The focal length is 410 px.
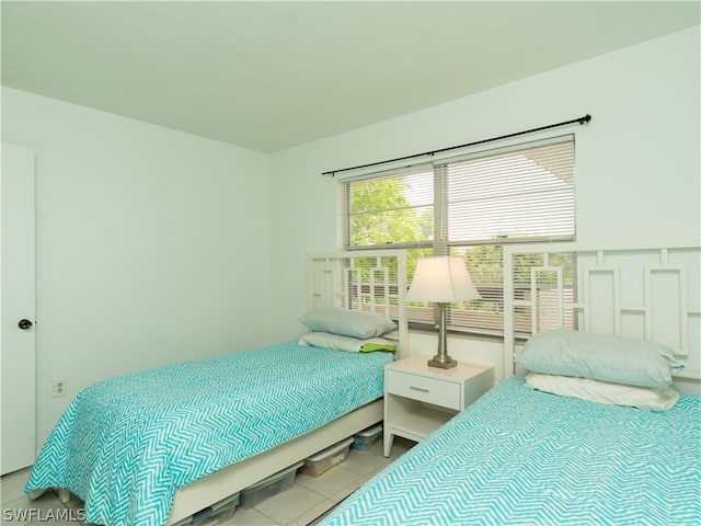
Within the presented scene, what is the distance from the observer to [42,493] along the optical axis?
84.2 inches

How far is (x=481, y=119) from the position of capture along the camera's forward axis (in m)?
2.67

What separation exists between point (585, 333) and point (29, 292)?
318 cm

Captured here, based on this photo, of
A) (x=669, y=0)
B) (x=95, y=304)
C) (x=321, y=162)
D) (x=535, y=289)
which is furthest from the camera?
(x=321, y=162)

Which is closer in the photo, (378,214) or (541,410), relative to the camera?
(541,410)

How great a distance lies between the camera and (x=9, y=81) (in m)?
2.47

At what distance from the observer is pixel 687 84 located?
6.50 feet

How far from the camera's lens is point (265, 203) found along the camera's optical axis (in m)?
4.05

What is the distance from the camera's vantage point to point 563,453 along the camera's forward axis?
1354 millimetres

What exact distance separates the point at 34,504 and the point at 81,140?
2219mm

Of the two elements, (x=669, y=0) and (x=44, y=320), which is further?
(x=44, y=320)

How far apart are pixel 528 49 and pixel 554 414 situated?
179cm

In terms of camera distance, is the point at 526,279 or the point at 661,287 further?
the point at 526,279

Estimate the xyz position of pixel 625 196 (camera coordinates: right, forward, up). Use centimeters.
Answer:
(144, 215, 35)

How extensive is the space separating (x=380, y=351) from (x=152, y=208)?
81.3 inches

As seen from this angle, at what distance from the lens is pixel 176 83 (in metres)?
2.51

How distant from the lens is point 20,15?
1.83 meters

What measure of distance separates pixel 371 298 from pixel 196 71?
6.22ft

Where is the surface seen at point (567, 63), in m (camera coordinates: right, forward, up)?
(1.21, 2.30, 1.11)

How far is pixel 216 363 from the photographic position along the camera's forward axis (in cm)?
258

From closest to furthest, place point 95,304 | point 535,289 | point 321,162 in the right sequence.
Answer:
point 535,289, point 95,304, point 321,162

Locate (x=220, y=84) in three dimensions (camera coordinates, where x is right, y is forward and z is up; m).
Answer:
(-0.80, 2.53, 1.09)

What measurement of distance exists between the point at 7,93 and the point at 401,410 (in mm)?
3188
